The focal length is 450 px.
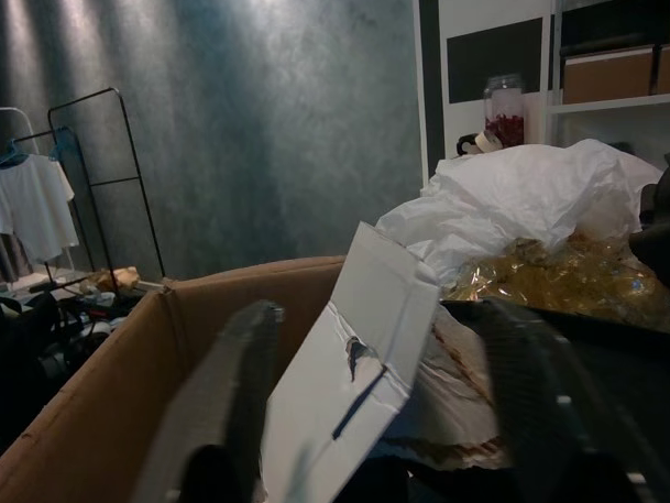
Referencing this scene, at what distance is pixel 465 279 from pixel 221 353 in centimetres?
16.1

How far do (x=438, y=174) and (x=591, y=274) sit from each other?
0.362 feet

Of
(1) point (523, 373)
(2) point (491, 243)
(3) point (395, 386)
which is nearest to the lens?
(1) point (523, 373)

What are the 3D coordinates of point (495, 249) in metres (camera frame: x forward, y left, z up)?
(0.221, -0.079, 0.001)

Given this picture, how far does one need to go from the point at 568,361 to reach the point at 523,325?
0.012 meters

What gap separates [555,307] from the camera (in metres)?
0.192

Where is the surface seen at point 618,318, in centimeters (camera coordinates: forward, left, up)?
(18.5, -11.8, -2.8)

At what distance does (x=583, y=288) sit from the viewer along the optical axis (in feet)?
0.646

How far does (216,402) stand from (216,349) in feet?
0.047

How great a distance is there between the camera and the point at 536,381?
7.9 centimetres

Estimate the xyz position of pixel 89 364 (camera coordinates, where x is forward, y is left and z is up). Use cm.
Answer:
(28.4, 15.6, -7.2)

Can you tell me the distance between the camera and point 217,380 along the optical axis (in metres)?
0.075

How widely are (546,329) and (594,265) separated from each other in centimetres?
13.7

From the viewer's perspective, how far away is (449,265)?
22.8cm

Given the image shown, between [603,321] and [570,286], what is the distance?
0.086 feet

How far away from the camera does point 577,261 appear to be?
207mm

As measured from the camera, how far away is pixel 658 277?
0.184m

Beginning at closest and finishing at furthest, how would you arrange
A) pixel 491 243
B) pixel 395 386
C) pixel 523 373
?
pixel 523 373 < pixel 395 386 < pixel 491 243

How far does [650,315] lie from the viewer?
180 mm

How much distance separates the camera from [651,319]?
181 mm

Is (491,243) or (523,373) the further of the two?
(491,243)

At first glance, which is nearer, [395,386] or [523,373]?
[523,373]
